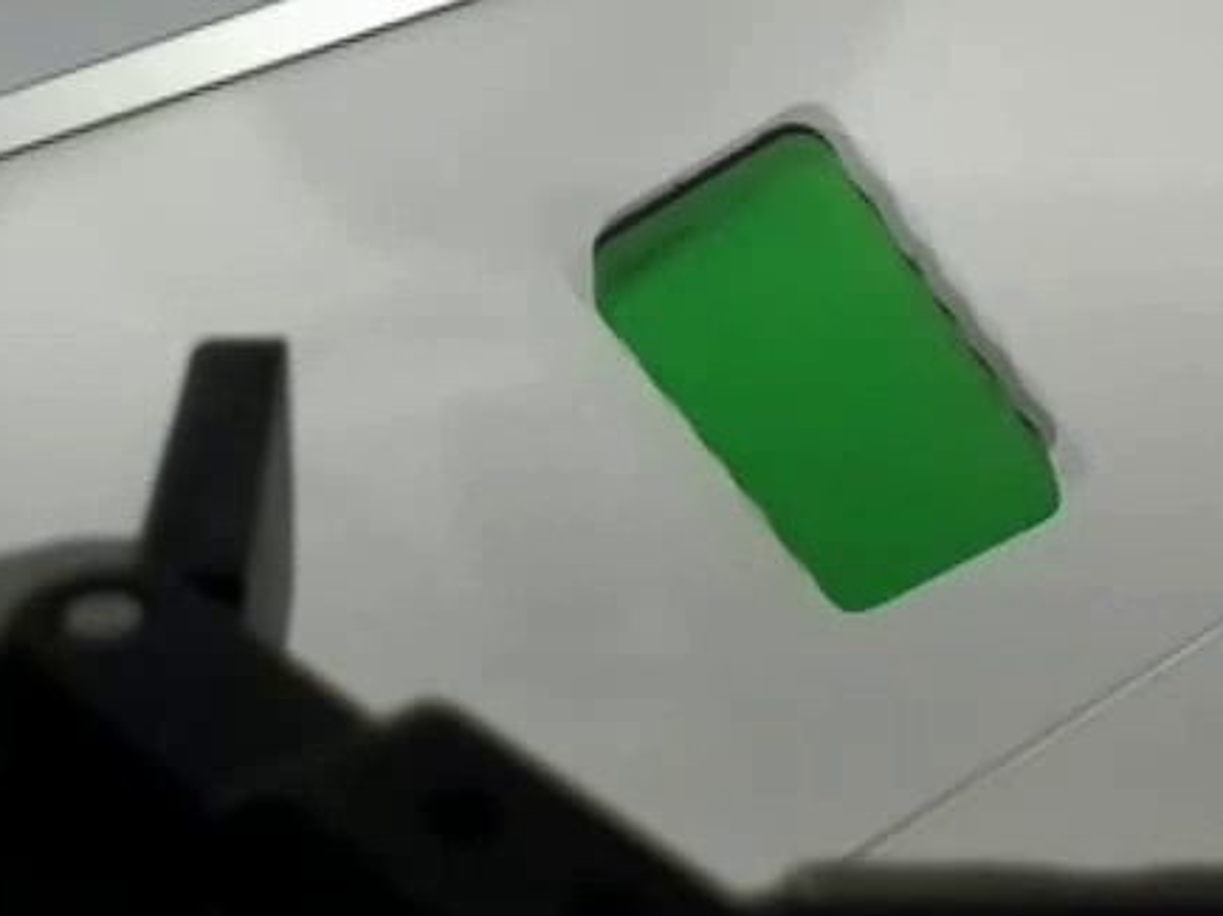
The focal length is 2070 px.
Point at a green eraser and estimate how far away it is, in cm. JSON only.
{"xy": [781, 317], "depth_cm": 41.9}
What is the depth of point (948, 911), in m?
0.096
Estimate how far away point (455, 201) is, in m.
0.427
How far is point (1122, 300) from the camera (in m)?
0.432
